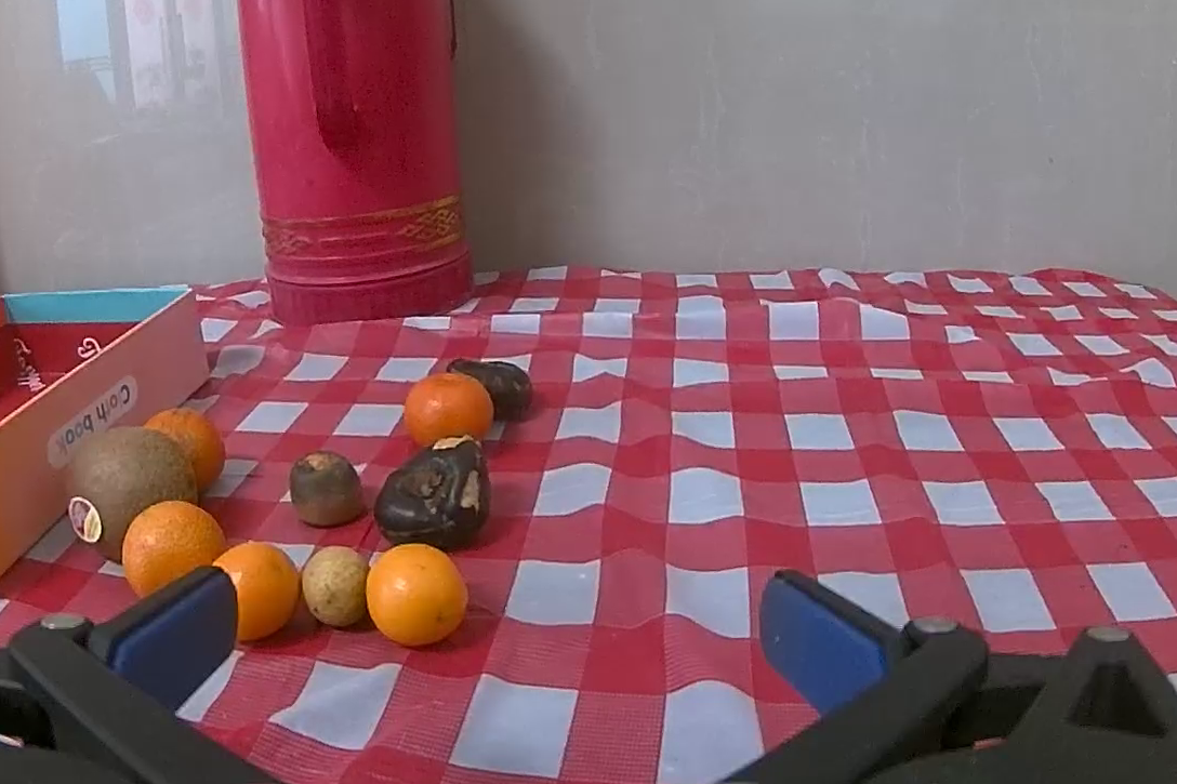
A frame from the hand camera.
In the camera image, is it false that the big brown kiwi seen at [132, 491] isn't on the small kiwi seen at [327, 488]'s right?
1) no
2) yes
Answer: 1
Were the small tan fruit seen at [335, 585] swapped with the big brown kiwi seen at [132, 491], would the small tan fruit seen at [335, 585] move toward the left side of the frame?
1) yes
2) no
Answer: 1
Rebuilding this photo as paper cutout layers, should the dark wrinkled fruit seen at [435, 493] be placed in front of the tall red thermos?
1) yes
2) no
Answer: 1
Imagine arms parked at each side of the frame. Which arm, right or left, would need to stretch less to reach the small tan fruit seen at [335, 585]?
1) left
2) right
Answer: 1
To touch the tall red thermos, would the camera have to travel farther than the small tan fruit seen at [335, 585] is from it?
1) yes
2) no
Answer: 1
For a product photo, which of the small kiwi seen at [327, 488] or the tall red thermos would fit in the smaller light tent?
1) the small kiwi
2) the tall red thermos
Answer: 1
